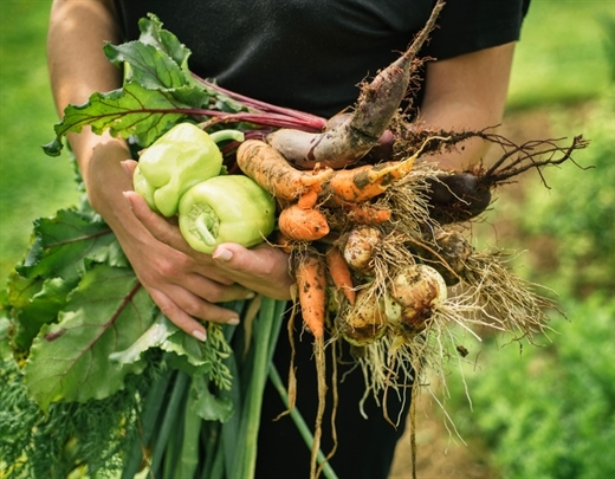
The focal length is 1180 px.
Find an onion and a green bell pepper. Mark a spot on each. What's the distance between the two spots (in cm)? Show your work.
Onion: at (415, 297), depth ≈ 84.3 cm
Green bell pepper: at (179, 164), depth ≈ 86.1 cm
Offset across the image ≈ 19.6 cm
Depth offset = 86.1 - 84.3 = 1.8 cm
Total distance = √(offset across the image² + depth offset²) = √(19.6² + 1.8²) = 19.7 cm
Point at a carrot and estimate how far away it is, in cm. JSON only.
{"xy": [277, 170], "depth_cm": 86.8}
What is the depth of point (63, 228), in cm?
98.7
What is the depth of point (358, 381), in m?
1.065
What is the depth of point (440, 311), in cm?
86.2
